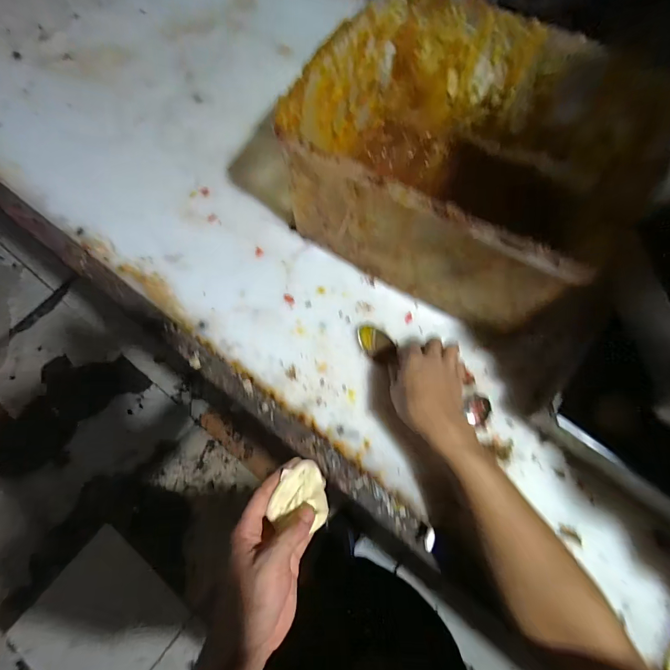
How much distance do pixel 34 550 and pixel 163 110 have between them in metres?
1.447

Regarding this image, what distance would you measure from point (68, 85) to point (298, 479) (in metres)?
0.816

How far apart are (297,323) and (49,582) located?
4.574 ft

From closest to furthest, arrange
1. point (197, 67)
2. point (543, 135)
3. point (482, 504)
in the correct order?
point (482, 504), point (543, 135), point (197, 67)

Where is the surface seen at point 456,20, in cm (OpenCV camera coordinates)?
(14.8, -38.7, 51.2)

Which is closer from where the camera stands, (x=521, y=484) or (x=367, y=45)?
(x=521, y=484)

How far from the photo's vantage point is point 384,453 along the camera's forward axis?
0.479 m

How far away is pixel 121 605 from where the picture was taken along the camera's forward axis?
124.6cm

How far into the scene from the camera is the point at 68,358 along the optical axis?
1553 millimetres

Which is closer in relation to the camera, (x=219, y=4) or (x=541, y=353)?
(x=541, y=353)

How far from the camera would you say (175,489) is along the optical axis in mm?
1325

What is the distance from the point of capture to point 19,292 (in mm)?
1623

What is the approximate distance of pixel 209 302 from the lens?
1.786ft

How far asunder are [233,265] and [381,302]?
8.57 inches

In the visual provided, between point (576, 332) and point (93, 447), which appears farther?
point (93, 447)

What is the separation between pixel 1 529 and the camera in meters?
1.309

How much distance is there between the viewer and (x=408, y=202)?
389 millimetres

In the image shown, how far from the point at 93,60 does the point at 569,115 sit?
80.5 centimetres

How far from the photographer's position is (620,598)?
43.6cm

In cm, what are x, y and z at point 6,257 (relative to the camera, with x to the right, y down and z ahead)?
(-148.9, -34.6, 174.5)

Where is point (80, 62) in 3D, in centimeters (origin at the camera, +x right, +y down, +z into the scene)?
(-47.5, -50.5, 73.1)

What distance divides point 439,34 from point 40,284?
185.6 centimetres

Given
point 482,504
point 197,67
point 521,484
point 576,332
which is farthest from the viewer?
point 197,67
